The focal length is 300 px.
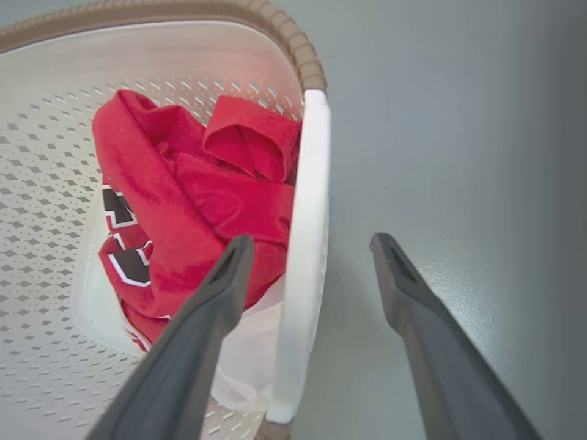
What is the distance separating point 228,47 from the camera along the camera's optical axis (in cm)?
17.5

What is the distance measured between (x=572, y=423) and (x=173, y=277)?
0.253 m

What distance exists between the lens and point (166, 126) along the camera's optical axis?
7.39 inches

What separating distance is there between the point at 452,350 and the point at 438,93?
0.210 m

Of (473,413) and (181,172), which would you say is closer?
(473,413)

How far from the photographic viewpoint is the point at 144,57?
19.6 centimetres

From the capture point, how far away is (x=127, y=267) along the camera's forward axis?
0.194m

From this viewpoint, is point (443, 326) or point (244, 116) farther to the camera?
point (244, 116)

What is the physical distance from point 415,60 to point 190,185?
0.191 meters

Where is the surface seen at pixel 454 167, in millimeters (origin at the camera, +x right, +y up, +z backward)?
(116, 38, -210)

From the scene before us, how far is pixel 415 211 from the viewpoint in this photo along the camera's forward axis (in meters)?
0.212

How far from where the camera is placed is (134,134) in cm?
17.3

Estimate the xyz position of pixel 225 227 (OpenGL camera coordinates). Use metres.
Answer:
(-0.040, -0.004, -0.178)

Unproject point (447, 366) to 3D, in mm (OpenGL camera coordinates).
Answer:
(34, -32, -63)

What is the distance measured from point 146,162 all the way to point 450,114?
0.209 meters

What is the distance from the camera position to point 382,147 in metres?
0.223

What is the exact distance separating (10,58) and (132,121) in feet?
0.372

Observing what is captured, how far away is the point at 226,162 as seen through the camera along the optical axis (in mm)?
189

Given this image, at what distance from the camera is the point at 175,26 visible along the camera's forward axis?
6.70 inches

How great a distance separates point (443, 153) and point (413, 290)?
0.166 meters
